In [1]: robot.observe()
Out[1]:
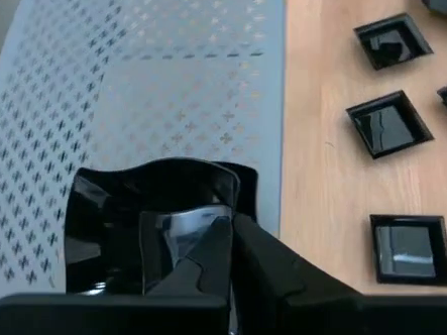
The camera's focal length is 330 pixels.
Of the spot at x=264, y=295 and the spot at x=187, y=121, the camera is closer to the spot at x=264, y=295.
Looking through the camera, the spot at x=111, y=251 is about 14.6cm away.
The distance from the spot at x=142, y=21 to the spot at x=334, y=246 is 26.8cm.
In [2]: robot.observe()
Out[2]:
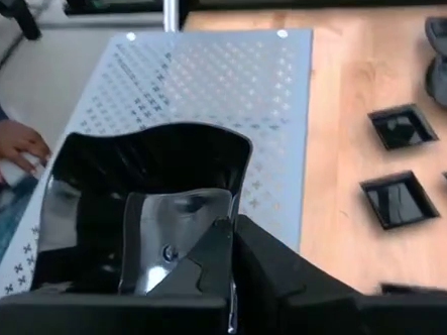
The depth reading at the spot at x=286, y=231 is 23.9cm.
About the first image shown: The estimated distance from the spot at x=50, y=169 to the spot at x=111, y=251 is 10.5cm.
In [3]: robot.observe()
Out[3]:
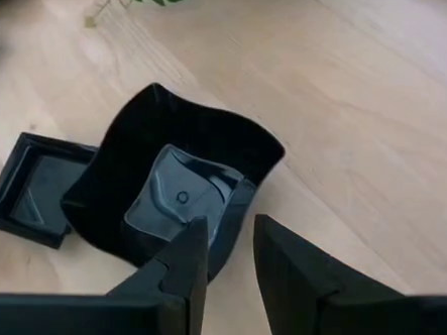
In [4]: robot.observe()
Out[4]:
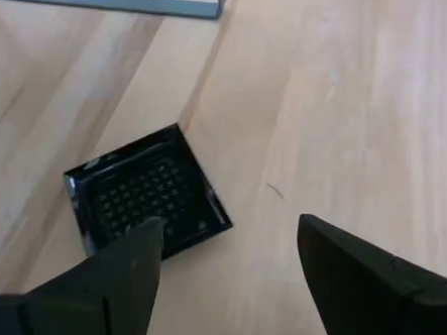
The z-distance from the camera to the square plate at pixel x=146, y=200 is 15.7cm.
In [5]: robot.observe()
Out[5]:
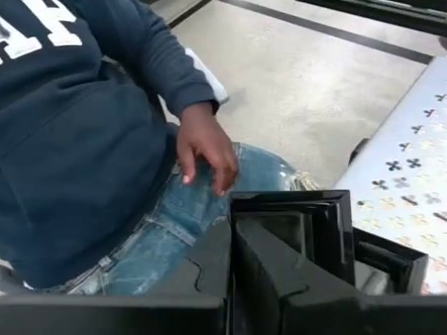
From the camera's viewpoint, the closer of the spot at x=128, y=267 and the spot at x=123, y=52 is the spot at x=128, y=267.
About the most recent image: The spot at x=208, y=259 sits 7.3cm from the camera.
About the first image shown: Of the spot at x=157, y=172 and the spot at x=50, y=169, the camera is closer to the spot at x=157, y=172.
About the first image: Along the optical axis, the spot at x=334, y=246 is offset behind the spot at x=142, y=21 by 7.4cm.
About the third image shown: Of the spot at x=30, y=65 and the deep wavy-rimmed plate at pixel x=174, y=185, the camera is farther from the spot at x=30, y=65.
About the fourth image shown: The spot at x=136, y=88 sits 20.5cm from the camera.
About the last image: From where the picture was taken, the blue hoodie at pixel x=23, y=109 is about 41.5cm away.
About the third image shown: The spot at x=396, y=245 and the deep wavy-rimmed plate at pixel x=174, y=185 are 11.8cm apart.
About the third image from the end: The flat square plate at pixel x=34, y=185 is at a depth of 20.2cm.
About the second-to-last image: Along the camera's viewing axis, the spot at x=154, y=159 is 16.6cm out.
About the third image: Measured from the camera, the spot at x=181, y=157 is 18.9cm away.
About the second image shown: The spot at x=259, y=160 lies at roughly 27.2cm from the camera.
